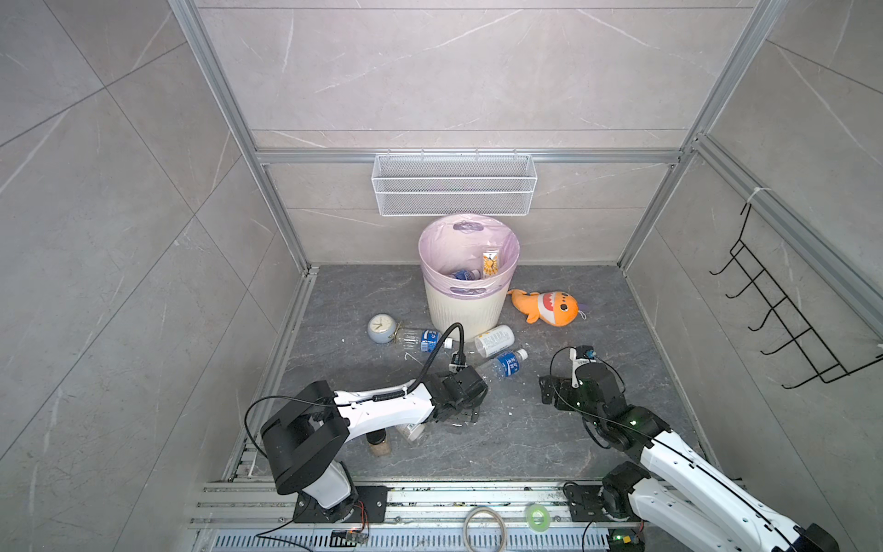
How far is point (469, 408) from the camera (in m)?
0.768
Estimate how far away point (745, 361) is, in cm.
78.0
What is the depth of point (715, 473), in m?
0.492
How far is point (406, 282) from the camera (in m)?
1.179
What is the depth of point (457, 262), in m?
1.058
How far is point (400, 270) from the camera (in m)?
1.219
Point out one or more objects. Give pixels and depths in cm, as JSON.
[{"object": "green tape roll", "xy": [529, 511], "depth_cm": 74.4}]
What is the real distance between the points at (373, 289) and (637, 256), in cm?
95.0
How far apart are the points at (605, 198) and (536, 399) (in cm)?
65.8
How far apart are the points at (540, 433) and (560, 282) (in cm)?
53.8
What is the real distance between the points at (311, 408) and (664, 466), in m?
0.550
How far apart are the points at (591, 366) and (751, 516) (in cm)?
28.8
